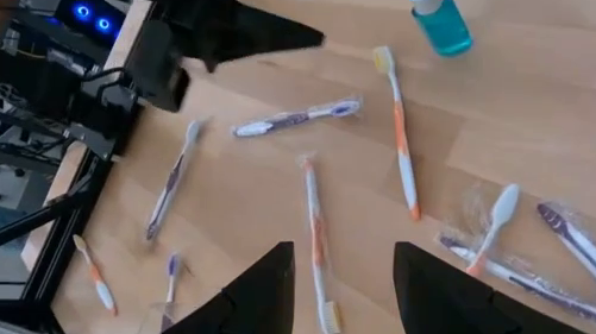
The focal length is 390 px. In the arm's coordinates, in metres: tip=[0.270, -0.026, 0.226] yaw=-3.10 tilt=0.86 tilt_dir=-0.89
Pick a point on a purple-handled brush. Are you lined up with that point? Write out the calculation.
Purple-handled brush: pixel (584, 250)
Going straight down, the gripper lands at: (501, 289)
Gap right in the image ≈ 0.058 m
Gap up in the image ≈ 0.026 m
Image right, in the arm's axes = (cos(yaw), sin(yaw)) = (cos(-3.10), sin(-3.10)) = (-0.999, -0.042)
Image up, in the arm's axes = (-sin(yaw), cos(yaw)) = (0.042, -0.999)
Move = gap right × image right + gap up × image up = 0.058 × (-0.999, -0.042) + 0.026 × (0.042, -0.999) = (-0.057, -0.028) m
Target = tip + move = (0.270, -0.026) + (-0.057, -0.028) = (0.213, -0.054) m
Length of the move = √((-0.057)² + (-0.028)²) = 0.064 m
Lined up (within 0.02 m)? 0.064 ≥ 0.02, so no
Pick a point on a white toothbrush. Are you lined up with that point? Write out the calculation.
White toothbrush: pixel (502, 209)
Going straight down, the gripper lands at: (501, 289)
Gap right in the image ≈ 0.011 m
Gap up in the image ≈ 0.058 m
Image right, in the arm's axes = (cos(yaw), sin(yaw)) = (cos(-3.10), sin(-3.10)) = (-0.999, -0.042)
Image up, in the arm's axes = (-sin(yaw), cos(yaw)) = (0.042, -0.999)
Move = gap right × image right + gap up × image up = 0.011 × (-0.999, -0.042) + 0.058 × (0.042, -0.999) = (-0.009, -0.058) m
Target = tip + move = (0.270, -0.026) + (-0.009, -0.058) = (0.261, -0.084) m
Length of the move = √((-0.009)² + (-0.058)²) = 0.059 m
Lined up (within 0.02 m)? 0.059 ≥ 0.02, so no
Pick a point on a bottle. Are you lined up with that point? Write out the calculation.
Bottle: pixel (437, 16)
Going straight down, the gripper lands at: (501, 289)
Gap right in the image ≈ -0.008 m
Gap up in the image ≈ 0.210 m
Image right, in the arm's axes = (cos(yaw), sin(yaw)) = (cos(-3.10), sin(-3.10)) = (-0.999, -0.042)
Image up, in the arm's axes = (-sin(yaw), cos(yaw)) = (0.042, -0.999)
Move = gap right × image right + gap up × image up = -0.008 × (-0.999, -0.042) + 0.210 × (0.042, -0.999) = (0.017, -0.209) m
Target = tip + move = (0.270, -0.026) + (0.017, -0.209) = (0.287, -0.235) m
Length of the move = √(0.017² + (-0.209)²) = 0.210 m
Lined up (within 0.02 m)? 0.210 ≥ 0.02, so no
